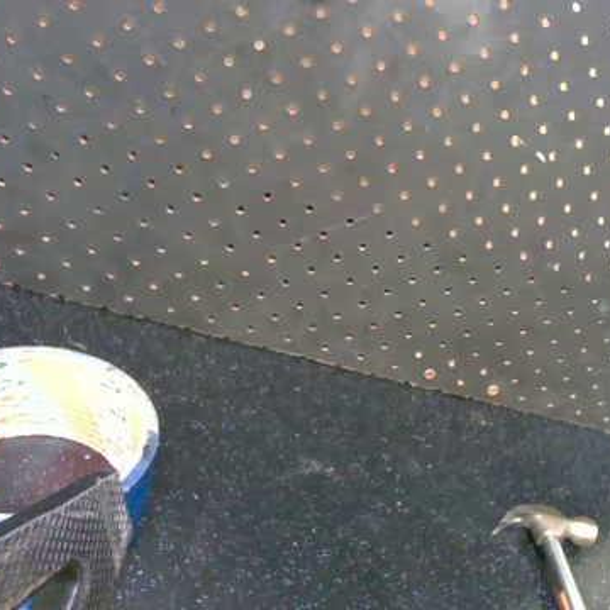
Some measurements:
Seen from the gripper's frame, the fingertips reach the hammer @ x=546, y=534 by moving 3.5 in right, 7.1 in down and 5.5 in forward.
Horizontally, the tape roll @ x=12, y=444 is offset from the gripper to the left.
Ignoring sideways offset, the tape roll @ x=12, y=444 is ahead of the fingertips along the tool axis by 4.5 in.
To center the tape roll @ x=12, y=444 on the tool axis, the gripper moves 6.6 in left and 3.8 in down.
